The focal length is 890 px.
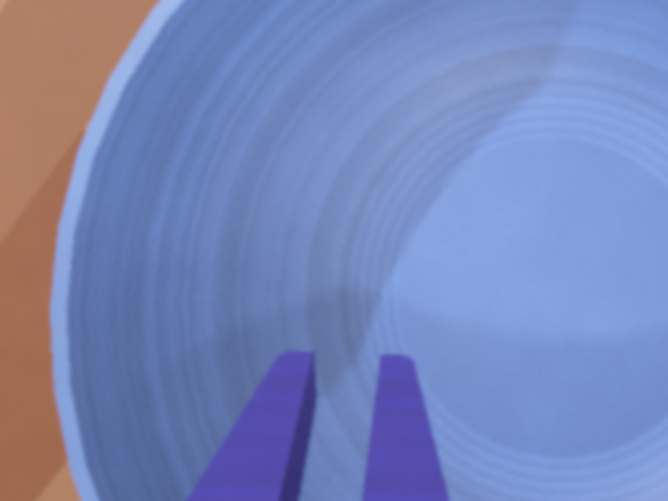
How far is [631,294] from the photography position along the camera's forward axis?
163mm

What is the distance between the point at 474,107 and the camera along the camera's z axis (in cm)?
17.1

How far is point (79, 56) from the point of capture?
0.210 m

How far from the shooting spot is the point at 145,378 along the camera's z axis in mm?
163

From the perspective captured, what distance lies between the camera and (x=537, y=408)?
171 mm

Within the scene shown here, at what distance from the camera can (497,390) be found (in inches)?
6.84

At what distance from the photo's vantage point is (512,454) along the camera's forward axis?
0.568 ft

